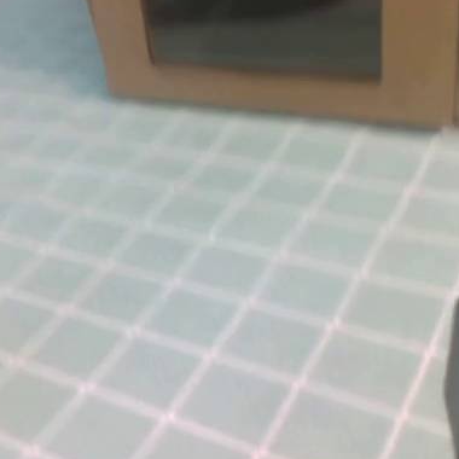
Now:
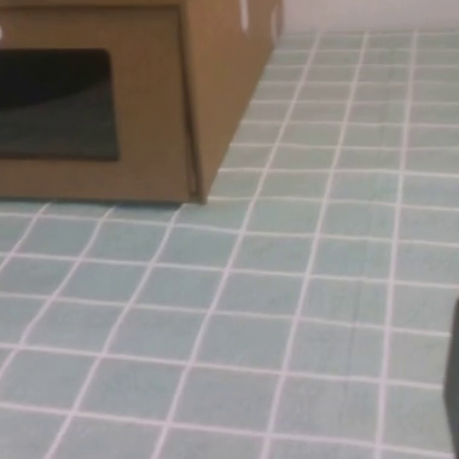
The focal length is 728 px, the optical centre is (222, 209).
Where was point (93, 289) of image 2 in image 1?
[349, 209]
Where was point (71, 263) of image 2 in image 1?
[325, 184]
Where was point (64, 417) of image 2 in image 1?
[325, 325]
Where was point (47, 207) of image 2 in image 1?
[302, 125]
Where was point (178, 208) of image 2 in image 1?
[437, 132]
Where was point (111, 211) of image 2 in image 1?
[366, 132]
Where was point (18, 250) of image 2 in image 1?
[273, 166]
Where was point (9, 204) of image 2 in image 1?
[264, 120]
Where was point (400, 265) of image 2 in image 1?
out of view
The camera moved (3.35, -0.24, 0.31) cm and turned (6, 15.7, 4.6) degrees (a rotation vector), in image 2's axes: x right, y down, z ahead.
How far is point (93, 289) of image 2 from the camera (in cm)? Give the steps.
In image 1: (349, 209)
Lens distortion: small
Without the rotation = (349, 209) rotated by (-6, -15.7, -4.6) degrees = (151, 283)
Shift in x = 151 − 93 = 58 px
Pixels from centre = 151 − 222 = -71 px
Depth = (focal length × move right − pixels from centre × move ahead) / shift = (728 × 3.35 − (-71) × 0.31) / 58 = (2438.8 − (-22.01)) / 58 = 2460.81 / 58 = 42.4 cm
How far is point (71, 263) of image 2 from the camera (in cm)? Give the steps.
In image 1: (325, 184)
Lens distortion: small
Without the rotation = (325, 184) rotated by (-6, -15.7, -4.6) degrees = (125, 261)
Shift in x = 125 − 71 = 54 px
Pixels from centre = 125 − 222 = -97 px
Depth = (focal length × move right − pixels from centre × move ahead) / shift = (728 × 3.35 − (-97) × 0.31) / 54 = (2438.8 − (-30.07)) / 54 = 2468.87 / 54 = 45.7 cm
